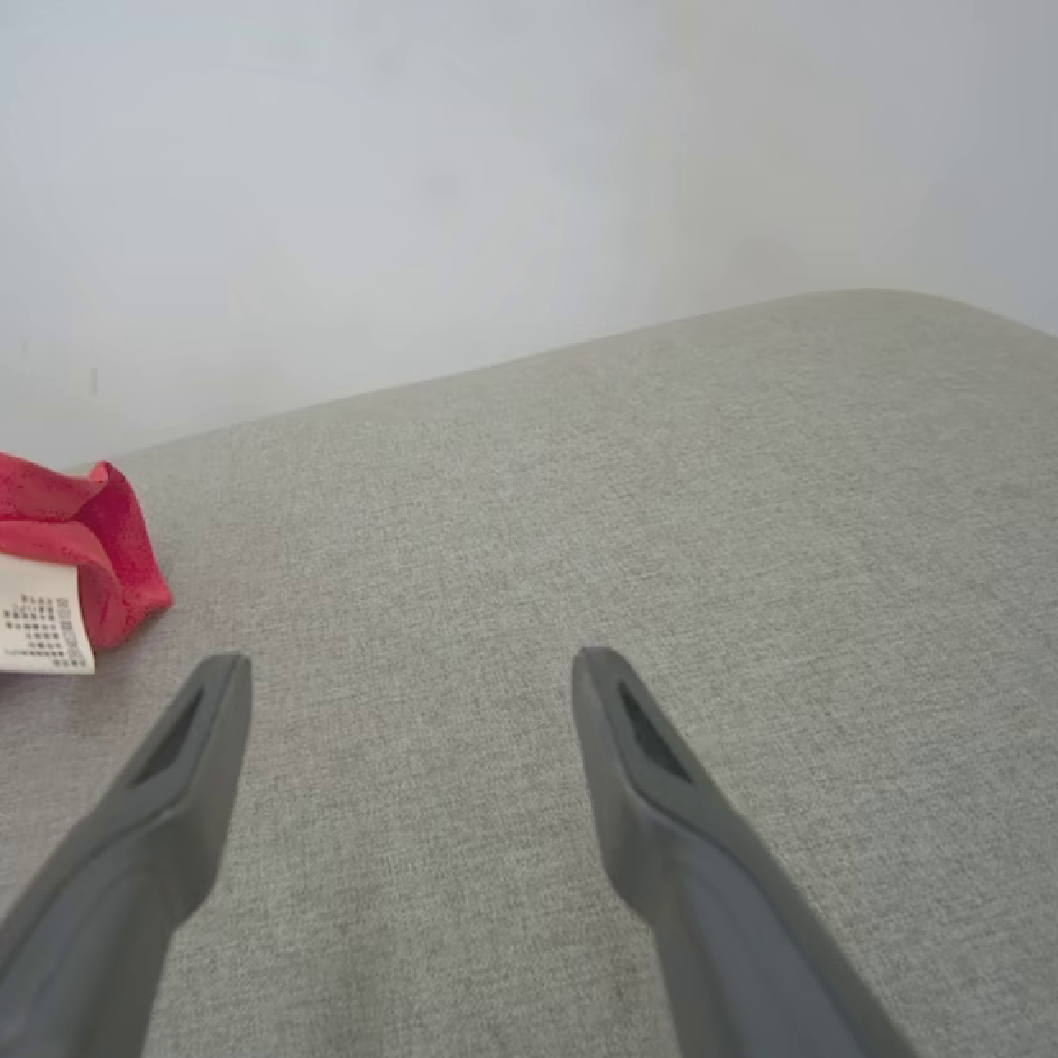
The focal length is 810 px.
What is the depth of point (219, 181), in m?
0.494
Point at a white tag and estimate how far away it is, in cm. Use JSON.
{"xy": [33, 634], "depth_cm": 21.5}
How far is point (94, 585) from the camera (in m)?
0.228
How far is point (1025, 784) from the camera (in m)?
0.167
